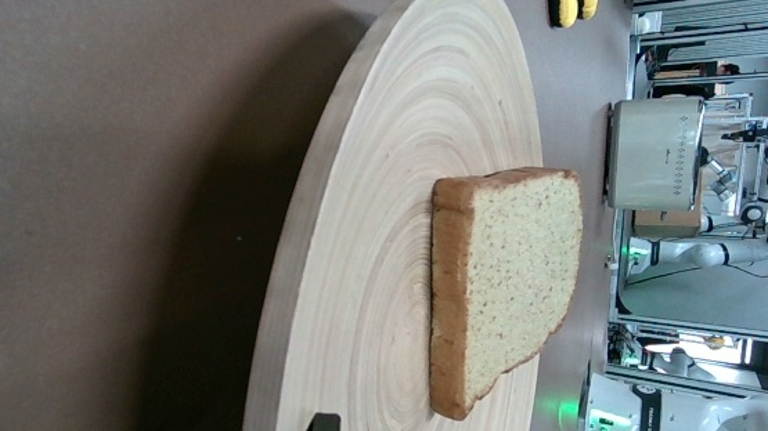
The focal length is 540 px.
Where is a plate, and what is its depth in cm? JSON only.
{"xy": [410, 183], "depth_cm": 20.9}
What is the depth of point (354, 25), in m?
0.202
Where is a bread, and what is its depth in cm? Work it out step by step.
Location: (505, 286)
Endpoints: (504, 374), (507, 171)
Apparent size = √((507 − 504)² + (374 − 171)²) = 203 px
Real size ≈ 10.5 cm
Distance from the camera = focal length × real size ÷ apparent size = 540 × 10.5 ÷ 203 = 27.9 cm
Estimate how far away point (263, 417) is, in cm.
10.3
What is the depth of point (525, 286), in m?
0.280
